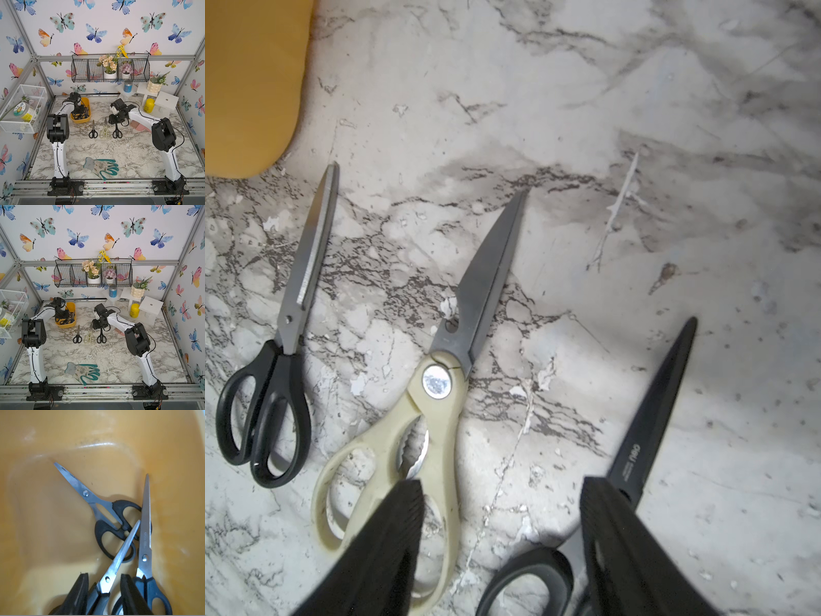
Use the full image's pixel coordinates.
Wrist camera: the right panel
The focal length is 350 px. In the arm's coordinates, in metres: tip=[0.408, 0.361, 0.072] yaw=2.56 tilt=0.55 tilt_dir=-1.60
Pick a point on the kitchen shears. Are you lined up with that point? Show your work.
Kitchen shears: at (439, 385)
Going straight down, the gripper lands at: (531, 431)
Error right in the image ≈ -0.038 m
Error up in the image ≈ 0.018 m
Image right, in the arm's axes = (cos(yaw), sin(yaw)) = (cos(2.56), sin(2.56)) = (-0.836, 0.549)
Image up, in the arm's axes = (-sin(yaw), cos(yaw)) = (-0.549, -0.836)
Move = error right · image right + error up · image up = -0.038 · (-0.836, 0.549) + 0.018 · (-0.549, -0.836) = (0.022, -0.036) m
Goal = tip + move = (0.408, 0.361) + (0.022, -0.036) = (0.430, 0.325) m
Distance to move = √(0.022² + (-0.036)²) = 0.042 m
Lined up (within 0.02 m)? 0.042 ≥ 0.02, so no
